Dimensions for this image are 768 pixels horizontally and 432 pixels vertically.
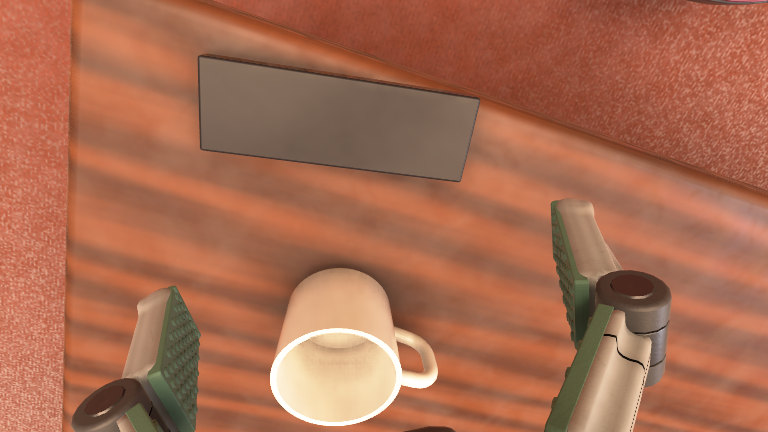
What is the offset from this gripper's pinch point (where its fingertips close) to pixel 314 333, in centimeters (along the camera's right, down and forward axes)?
(-3.9, 5.5, 10.9)

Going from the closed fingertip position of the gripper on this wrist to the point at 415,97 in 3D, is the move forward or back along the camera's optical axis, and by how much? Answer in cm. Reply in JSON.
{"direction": "forward", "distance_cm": 11.3}

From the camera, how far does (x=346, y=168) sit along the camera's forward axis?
305 mm

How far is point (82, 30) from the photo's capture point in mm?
256

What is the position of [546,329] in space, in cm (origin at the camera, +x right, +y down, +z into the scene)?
(15.1, 10.5, 38.5)

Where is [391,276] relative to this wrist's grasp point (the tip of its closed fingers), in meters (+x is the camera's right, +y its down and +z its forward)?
(0.012, 0.030, 0.191)

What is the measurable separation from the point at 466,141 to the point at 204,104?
0.172 m

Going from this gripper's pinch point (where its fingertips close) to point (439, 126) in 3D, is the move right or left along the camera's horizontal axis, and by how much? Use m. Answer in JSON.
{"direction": "right", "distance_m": 0.043}

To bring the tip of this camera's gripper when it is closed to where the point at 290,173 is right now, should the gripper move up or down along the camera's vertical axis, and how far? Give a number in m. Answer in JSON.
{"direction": "up", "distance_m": 0.051}

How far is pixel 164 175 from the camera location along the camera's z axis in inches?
11.70

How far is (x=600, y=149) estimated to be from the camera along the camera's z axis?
31.5cm

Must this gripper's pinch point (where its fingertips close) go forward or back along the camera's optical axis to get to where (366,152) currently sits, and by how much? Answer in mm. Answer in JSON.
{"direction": "forward", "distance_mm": 126}

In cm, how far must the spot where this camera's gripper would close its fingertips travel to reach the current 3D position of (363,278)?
17.7

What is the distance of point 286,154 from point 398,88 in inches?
3.39

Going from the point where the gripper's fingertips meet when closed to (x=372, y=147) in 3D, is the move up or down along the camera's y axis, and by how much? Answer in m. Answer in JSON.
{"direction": "up", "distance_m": 0.067}

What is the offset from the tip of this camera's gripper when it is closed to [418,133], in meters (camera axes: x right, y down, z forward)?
(0.029, -0.076, 0.123)

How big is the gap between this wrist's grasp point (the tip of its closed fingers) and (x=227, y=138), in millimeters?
166

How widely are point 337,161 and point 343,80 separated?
2.10 inches

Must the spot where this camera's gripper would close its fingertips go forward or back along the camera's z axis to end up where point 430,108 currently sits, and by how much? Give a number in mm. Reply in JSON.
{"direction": "forward", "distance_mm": 116}

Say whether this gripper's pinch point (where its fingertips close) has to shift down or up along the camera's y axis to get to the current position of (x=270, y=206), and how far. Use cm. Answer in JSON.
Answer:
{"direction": "up", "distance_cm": 2.8}
